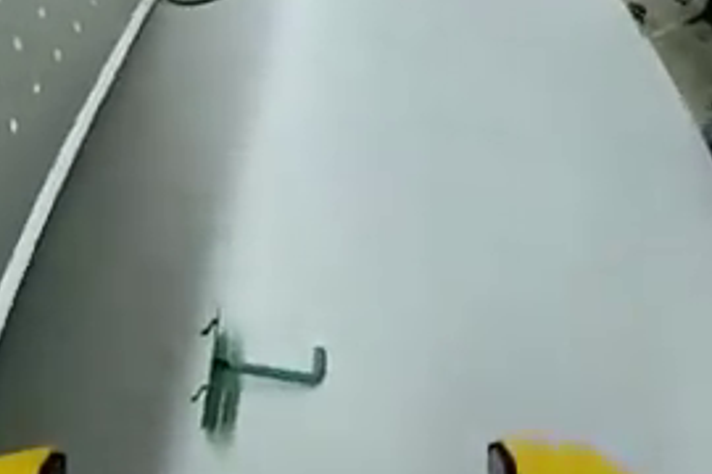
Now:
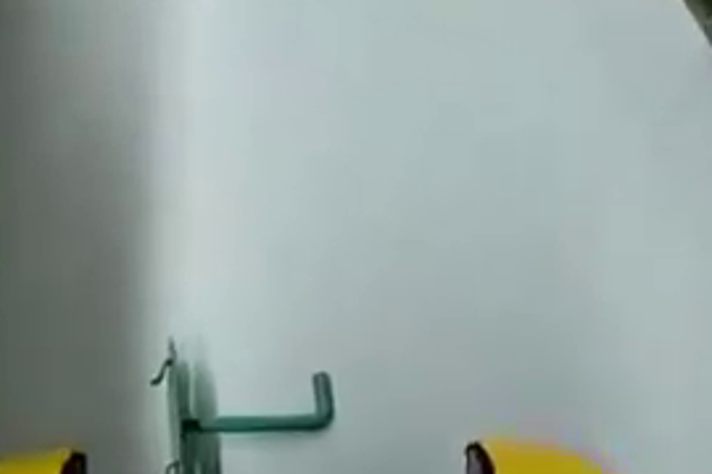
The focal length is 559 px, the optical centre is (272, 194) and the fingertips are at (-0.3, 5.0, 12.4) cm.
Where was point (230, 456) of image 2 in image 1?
[247, 392]
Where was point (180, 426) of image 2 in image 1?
[214, 362]
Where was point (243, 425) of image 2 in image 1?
[260, 371]
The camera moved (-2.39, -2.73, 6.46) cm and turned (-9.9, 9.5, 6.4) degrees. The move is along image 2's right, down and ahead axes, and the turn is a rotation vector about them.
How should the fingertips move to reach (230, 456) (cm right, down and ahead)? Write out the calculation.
Match in image 1: (247, 392)
Lens distortion: large, but it has little effect on this depth
Corrected for the turn = (247, 392) rotated by (9.9, -9.5, -6.4) degrees = (172, 298)
Shift in y = 298 - 456 = -158 px
Pixels from centre = 298 - 194 = 104 px
Depth = (focal length * move down - pixels from centre * move ahead) / shift = (559 * (-2.73) - 104 * 6.46) / (-158) = (-1526.07 - 671.84) / (-158) = -2197.91 / (-158) = 13.9 cm
Right of the camera: about -1.1 cm
Down from the camera: about 7.1 cm
From the fingertips = (right, down, depth) - fingertips = (-1.1, 7.1, 13.9) - (-0.3, 5.0, 12.4) = (-0.8, 2.1, 1.5) cm
Is that point where the fingertips would close? no
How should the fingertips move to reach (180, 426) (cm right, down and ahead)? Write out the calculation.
Match in image 1: (214, 362)
Lens distortion: large, but it has little effect on this depth
Corrected for the turn = (214, 362) rotated by (9.9, -9.5, -6.4) degrees = (136, 275)
Shift in y = 275 - 426 = -151 px
Pixels from centre = 275 - 194 = 81 px
Depth = (focal length * move down - pixels from centre * move ahead) / shift = (559 * (-2.73) - 81 * 6.46) / (-151) = (-1526.07 - 523.26) / (-151) = -2049.33 / (-151) = 13.6 cm
Right of the camera: about -2.4 cm
Down from the camera: about 6.1 cm
From the fingertips = (right, down, depth) - fingertips = (-2.4, 6.1, 13.6) - (-0.3, 5.0, 12.4) = (-2.1, 1.1, 1.2) cm
Is that point where the fingertips would close? maybe
